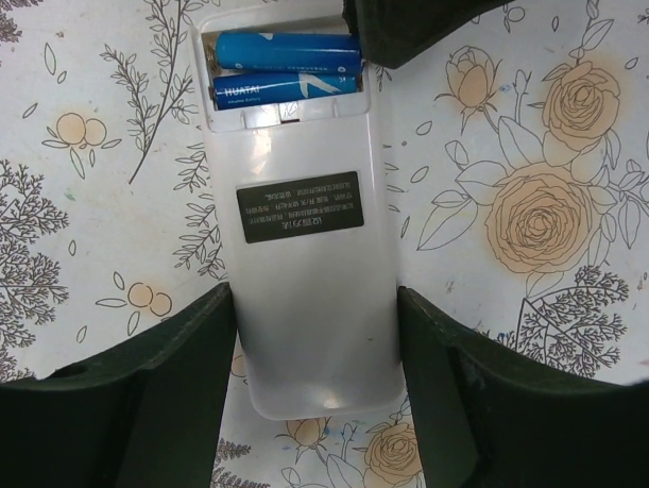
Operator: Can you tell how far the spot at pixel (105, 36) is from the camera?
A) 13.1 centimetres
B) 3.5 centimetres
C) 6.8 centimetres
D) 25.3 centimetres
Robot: A) 13.1 centimetres
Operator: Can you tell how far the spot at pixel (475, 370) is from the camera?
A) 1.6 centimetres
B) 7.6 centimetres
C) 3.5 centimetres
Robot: B) 7.6 centimetres
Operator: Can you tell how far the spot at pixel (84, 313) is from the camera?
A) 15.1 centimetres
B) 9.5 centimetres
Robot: A) 15.1 centimetres
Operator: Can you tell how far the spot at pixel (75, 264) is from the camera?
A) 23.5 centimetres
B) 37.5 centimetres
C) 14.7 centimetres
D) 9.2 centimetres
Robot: C) 14.7 centimetres
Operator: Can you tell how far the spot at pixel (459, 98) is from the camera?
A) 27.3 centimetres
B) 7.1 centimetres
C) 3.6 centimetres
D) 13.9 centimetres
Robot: D) 13.9 centimetres
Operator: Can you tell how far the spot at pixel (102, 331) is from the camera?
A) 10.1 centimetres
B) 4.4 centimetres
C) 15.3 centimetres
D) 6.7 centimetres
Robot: C) 15.3 centimetres
